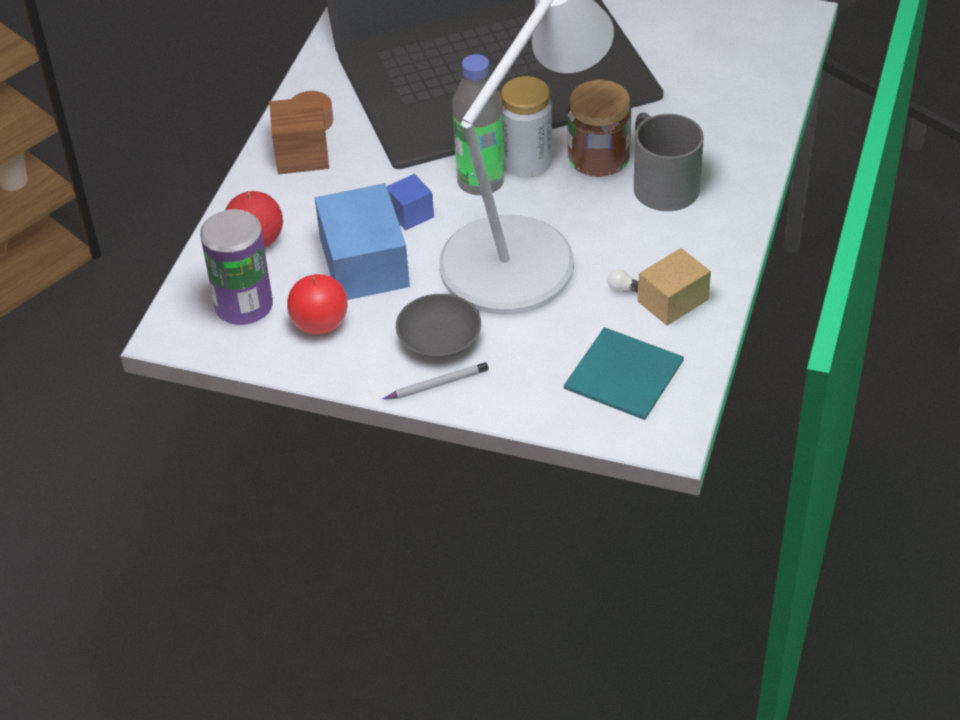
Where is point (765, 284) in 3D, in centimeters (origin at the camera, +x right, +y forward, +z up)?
(51.0, 327.6, 13.5)

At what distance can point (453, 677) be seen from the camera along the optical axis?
274.4cm

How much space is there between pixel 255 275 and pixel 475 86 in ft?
1.089

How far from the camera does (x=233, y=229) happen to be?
1.971m

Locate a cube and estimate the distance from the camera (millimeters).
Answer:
(411, 201), 2112 millimeters

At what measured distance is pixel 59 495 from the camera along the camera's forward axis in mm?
3006

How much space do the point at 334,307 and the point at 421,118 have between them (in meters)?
0.365

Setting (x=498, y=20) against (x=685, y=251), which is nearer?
(x=685, y=251)

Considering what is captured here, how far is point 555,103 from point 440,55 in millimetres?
176

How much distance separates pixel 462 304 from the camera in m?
2.028

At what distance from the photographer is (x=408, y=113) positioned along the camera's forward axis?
7.421ft

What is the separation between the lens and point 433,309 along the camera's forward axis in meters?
2.036

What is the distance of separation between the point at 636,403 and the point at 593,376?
5.9cm

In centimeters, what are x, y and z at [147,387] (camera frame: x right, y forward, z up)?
(-57.3, 316.0, -4.7)

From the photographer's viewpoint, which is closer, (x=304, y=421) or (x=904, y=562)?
(x=904, y=562)

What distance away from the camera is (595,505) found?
295.4cm

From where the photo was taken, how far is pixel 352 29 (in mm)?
2343

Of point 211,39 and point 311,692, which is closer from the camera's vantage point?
point 311,692

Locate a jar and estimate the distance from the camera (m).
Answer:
[527,126], 2.127 m
